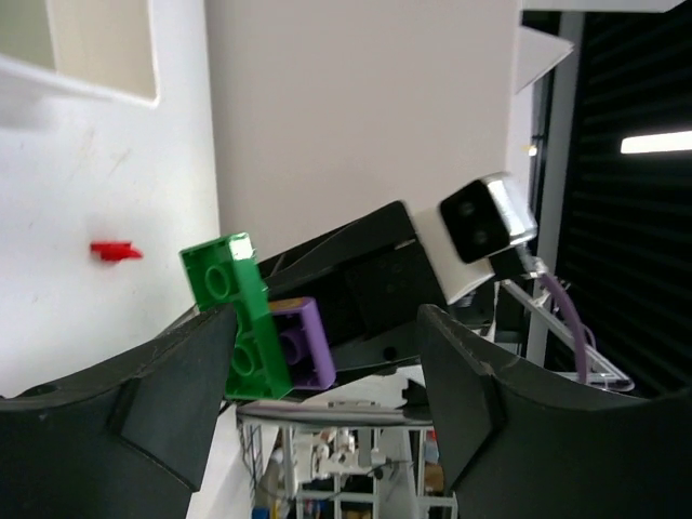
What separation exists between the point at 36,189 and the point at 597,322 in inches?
136.70

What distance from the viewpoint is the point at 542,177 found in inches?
138.22

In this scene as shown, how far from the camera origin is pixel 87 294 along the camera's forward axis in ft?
1.36

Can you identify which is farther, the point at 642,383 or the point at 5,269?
the point at 642,383

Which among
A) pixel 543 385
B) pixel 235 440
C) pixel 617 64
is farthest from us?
pixel 617 64

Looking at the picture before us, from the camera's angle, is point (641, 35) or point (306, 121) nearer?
point (306, 121)

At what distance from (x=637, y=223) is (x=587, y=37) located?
1609mm

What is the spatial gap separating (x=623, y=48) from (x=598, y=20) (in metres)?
0.44

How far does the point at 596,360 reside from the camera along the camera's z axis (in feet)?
3.44

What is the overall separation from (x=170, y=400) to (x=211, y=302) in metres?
0.07

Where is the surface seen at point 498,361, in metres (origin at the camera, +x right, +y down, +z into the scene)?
(0.033, 0.021, 0.091)

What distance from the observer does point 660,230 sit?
2497 mm

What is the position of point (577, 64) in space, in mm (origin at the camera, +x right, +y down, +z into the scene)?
(1812, -1587, 3299)

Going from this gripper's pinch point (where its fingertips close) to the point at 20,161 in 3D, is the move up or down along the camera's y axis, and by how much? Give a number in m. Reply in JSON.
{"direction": "up", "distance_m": 0.099}

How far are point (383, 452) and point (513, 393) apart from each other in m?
1.03

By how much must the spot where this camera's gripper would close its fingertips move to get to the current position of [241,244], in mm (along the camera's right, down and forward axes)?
(-34, -24, 10)

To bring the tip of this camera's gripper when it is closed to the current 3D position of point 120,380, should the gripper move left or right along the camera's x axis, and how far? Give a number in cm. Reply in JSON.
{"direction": "left", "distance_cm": 3.8}

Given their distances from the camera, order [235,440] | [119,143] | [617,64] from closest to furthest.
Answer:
[119,143], [235,440], [617,64]

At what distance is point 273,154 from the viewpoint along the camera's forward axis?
79.1cm

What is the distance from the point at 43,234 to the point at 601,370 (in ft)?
3.79

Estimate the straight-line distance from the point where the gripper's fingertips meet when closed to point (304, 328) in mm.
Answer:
15

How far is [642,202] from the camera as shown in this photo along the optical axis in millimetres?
2640

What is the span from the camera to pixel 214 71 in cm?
75.6

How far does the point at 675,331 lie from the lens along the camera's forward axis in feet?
7.81

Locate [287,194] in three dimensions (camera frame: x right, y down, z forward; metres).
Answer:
(-0.117, -0.137, 0.808)

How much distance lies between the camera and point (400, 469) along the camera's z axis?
37.47 inches
